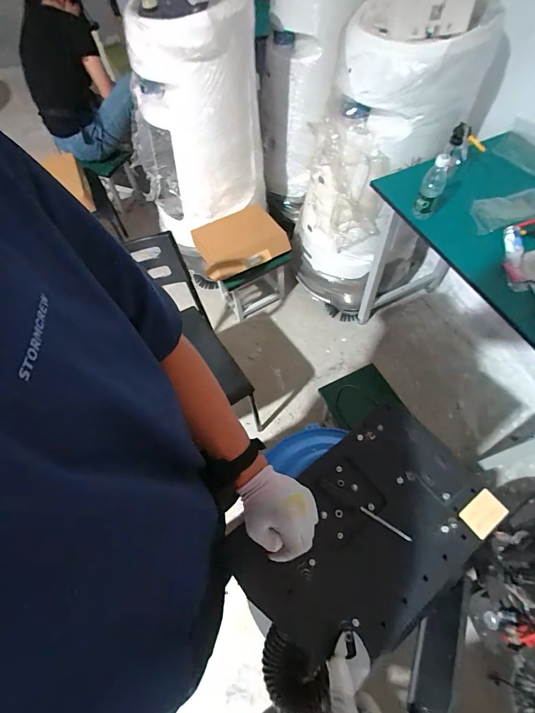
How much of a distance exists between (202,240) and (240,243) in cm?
18.5

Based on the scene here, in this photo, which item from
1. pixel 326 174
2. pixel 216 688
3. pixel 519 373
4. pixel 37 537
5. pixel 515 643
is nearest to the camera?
pixel 37 537

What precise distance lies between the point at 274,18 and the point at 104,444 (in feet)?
6.187

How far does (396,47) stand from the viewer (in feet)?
3.190

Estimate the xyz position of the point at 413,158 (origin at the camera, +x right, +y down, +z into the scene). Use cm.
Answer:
(50.9, -68.9, 119.4)

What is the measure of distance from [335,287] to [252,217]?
0.510 metres

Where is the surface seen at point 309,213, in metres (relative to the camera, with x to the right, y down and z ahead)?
(0.190, -0.645, 1.546)

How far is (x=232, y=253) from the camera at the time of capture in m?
1.590

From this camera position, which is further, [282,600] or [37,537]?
[282,600]

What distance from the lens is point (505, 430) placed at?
1.472m

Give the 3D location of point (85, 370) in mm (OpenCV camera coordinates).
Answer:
(-169, 13, 319)

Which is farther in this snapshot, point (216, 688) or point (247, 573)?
point (216, 688)

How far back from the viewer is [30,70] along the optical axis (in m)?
1.800

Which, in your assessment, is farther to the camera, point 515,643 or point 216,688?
point 216,688

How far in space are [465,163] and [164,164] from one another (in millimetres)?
1179

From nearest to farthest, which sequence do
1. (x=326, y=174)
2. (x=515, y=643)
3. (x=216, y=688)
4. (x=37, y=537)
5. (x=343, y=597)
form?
(x=37, y=537) → (x=343, y=597) → (x=515, y=643) → (x=216, y=688) → (x=326, y=174)

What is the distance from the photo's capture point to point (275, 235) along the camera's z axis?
1.524 m

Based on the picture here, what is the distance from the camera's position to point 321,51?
1410mm

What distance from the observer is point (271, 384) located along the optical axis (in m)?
1.609

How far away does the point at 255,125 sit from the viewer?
1.427m

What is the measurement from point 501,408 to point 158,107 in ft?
6.295

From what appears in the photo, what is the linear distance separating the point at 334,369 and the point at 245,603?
1.022 metres

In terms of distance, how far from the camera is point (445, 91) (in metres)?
1.068
